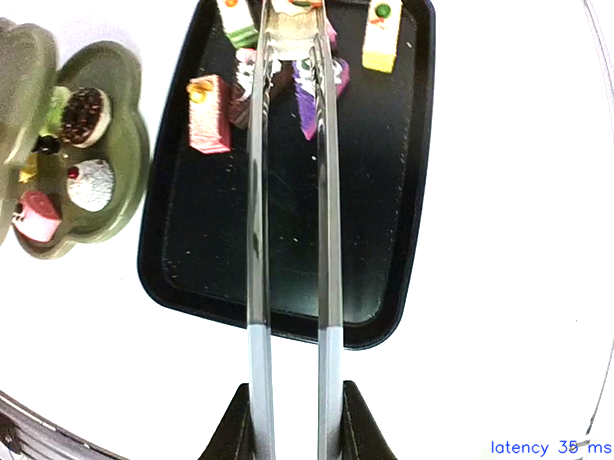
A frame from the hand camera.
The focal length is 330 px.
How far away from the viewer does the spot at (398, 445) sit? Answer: 27.1cm
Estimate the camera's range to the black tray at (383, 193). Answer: 27.5cm
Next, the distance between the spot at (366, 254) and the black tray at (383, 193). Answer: 5.5cm
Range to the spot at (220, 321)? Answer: 27.3cm
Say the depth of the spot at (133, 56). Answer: 31.5cm
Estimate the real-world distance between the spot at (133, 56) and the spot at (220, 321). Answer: 31.2cm
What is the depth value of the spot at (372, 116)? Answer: 27.7cm
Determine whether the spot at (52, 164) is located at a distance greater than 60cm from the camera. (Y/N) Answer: N
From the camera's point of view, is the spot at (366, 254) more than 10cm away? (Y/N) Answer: Y
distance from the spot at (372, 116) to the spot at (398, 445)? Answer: 31.7cm
